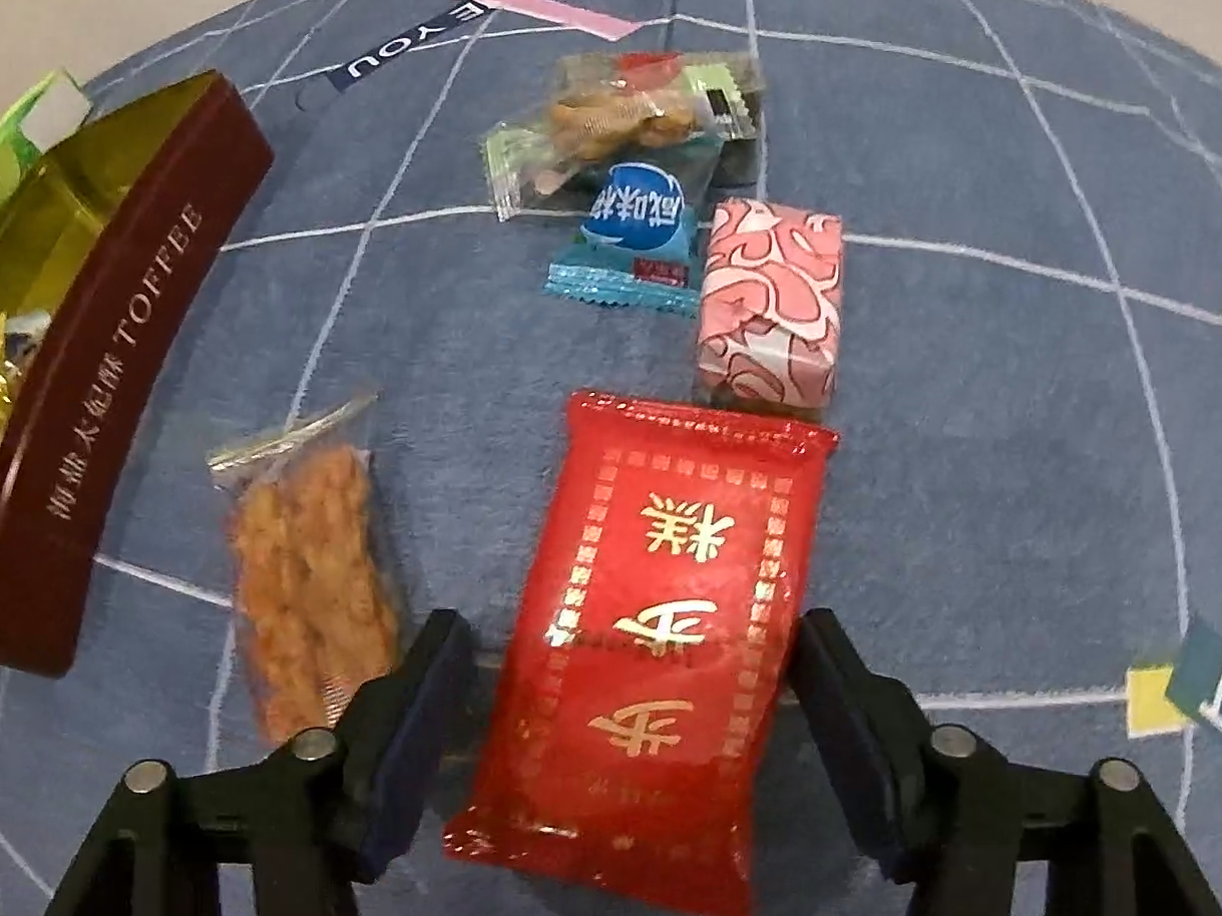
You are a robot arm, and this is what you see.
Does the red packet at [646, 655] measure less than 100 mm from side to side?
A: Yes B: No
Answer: A
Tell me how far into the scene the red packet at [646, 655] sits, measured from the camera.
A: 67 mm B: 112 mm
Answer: B
